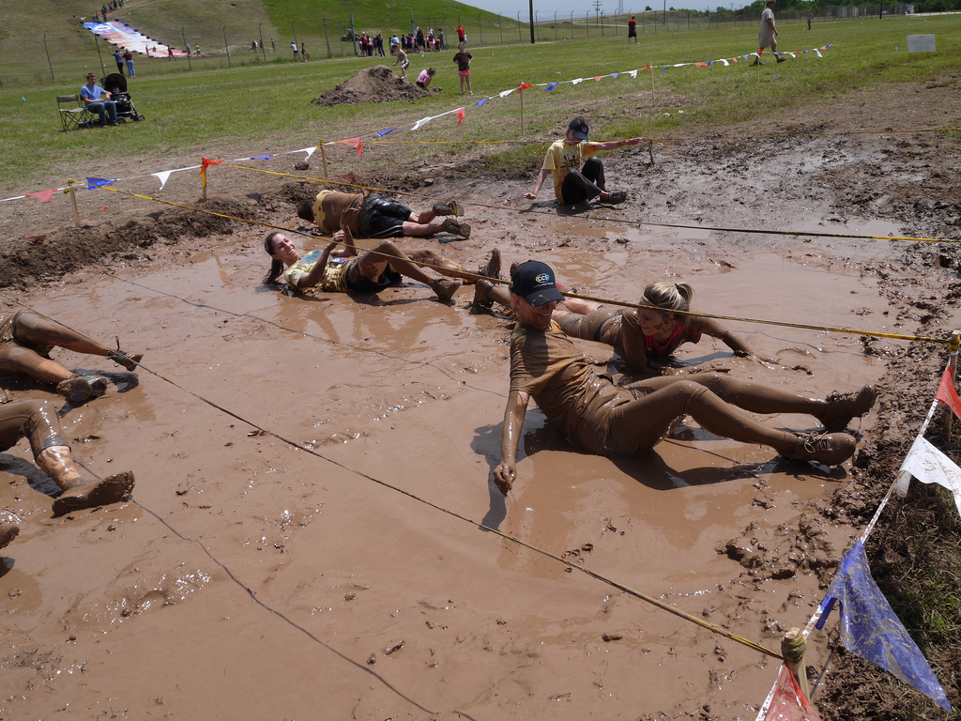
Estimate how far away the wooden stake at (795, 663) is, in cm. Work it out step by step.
Endpoints: (798, 627), (803, 693)
Actual size ≈ 21.5 cm
Apparent size = √((803 − 798)² + (693 − 627)²) = 66 px
Focal length ≈ 680 px
Distance = focal length × actual size / apparent size = 680 × 21.5 / 66 = 221.5 cm
